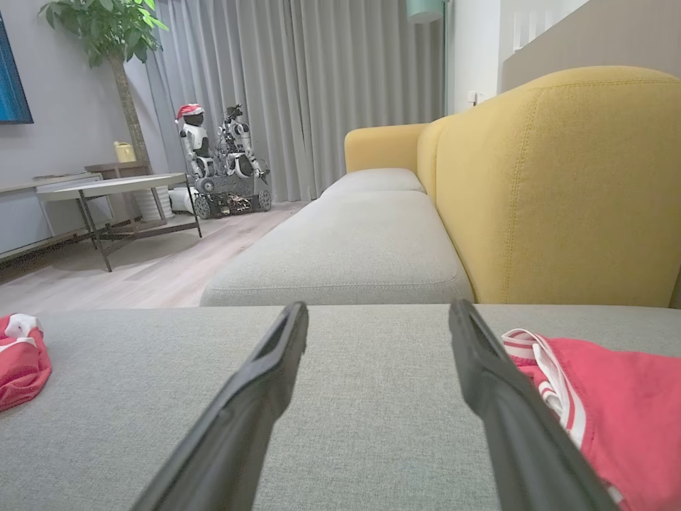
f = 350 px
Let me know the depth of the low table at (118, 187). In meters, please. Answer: 2.06 meters
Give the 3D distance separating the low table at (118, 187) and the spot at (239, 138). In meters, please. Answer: 1.63 meters
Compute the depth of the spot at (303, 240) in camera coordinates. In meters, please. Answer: 0.88 meters
